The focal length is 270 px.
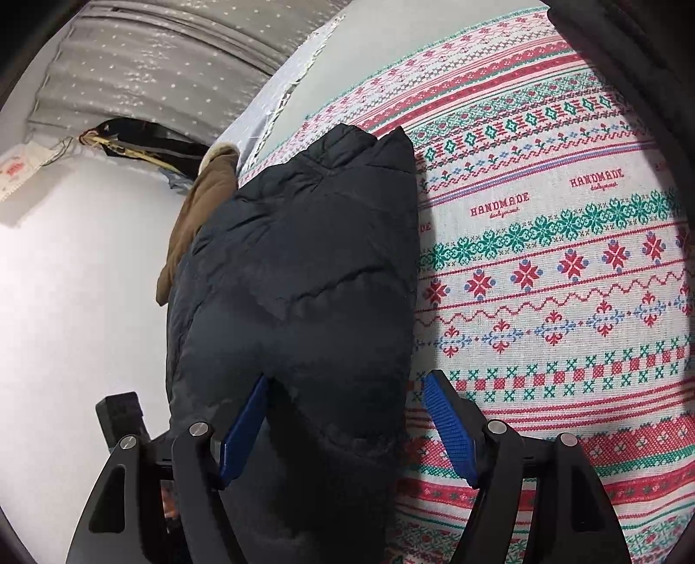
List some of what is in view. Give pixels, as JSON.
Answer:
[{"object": "white wall", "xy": [74, 303]}]

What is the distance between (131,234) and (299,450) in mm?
1985

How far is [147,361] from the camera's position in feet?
3.56

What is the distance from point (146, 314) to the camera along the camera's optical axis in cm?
119.9

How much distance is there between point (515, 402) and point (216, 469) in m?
0.13

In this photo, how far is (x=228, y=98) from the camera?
1.55 m

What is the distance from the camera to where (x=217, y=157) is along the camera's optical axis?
599 mm

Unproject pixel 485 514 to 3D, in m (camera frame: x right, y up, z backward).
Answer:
(0.031, -0.049, -0.043)

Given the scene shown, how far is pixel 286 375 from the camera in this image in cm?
13.5

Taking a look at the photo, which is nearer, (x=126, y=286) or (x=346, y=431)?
(x=346, y=431)

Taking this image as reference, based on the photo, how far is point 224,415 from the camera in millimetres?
85

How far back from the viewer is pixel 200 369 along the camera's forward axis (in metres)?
0.14

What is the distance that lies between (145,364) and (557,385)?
153.2 centimetres

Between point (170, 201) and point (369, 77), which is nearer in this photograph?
point (369, 77)

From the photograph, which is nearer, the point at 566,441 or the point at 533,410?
the point at 566,441

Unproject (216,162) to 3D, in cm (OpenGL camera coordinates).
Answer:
(-36.8, 39.5, -59.3)

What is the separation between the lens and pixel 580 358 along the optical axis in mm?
89

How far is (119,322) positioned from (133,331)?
0.338ft
